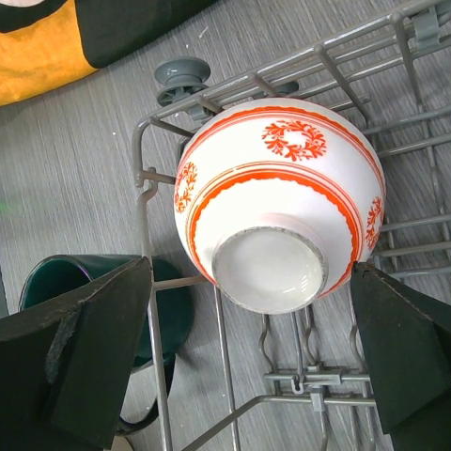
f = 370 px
Relative to the mug seen at 58,274, is a leftward gripper move in the camera view a move away from or toward it?
Options: toward | away from
Answer:
toward
Suppose you trimmed away the right half of the picture. Would most of the mug seen at 58,274 remain?
Options: no | yes
Answer:
yes
